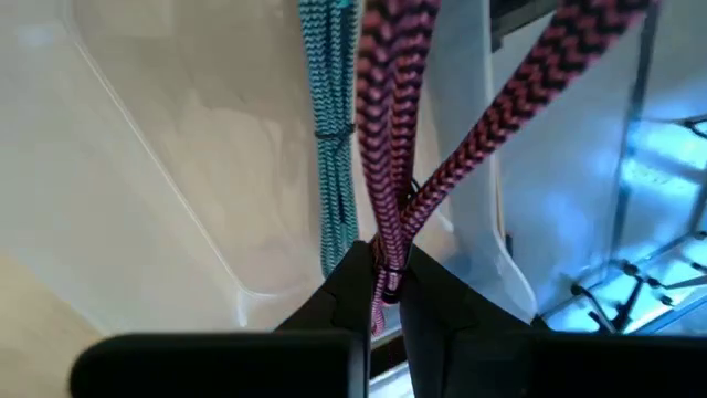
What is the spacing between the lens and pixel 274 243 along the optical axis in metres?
0.197

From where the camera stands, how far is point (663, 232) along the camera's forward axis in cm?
202.8

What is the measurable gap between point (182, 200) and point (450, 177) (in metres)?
0.136

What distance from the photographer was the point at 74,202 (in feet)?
0.502

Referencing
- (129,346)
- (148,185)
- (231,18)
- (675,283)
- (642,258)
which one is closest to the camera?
(129,346)

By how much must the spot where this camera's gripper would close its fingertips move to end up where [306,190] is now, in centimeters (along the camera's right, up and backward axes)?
(-3.4, 2.2, -7.8)

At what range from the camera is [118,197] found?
158 millimetres

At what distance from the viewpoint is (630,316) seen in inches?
87.34

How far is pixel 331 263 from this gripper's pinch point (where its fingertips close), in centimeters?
8.9

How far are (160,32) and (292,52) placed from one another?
50 mm

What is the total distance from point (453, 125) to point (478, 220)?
0.065 m

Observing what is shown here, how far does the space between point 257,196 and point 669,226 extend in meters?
2.614

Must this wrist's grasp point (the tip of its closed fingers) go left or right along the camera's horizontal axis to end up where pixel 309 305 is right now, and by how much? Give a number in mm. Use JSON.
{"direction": "left", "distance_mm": 18}

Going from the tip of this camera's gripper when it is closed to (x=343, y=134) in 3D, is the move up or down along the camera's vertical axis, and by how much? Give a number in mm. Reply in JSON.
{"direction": "up", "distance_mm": 47}

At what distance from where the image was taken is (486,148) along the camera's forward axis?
65 mm

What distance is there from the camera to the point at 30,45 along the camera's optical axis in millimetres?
123

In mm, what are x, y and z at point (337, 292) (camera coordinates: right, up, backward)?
(-3, -19, -72)

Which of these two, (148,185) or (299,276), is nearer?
(148,185)

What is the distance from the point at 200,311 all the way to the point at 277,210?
0.250 ft

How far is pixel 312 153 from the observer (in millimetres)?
177

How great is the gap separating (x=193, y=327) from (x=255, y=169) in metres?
0.106

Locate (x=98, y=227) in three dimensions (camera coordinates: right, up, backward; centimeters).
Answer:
(-11.4, -1.4, -16.1)

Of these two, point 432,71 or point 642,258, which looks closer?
point 432,71

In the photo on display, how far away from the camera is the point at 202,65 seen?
143mm

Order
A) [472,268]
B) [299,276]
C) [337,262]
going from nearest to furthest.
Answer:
[337,262] < [299,276] < [472,268]

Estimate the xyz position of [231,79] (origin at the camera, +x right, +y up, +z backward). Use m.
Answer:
(-0.050, 0.049, -0.149)

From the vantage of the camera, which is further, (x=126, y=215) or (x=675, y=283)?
(x=675, y=283)
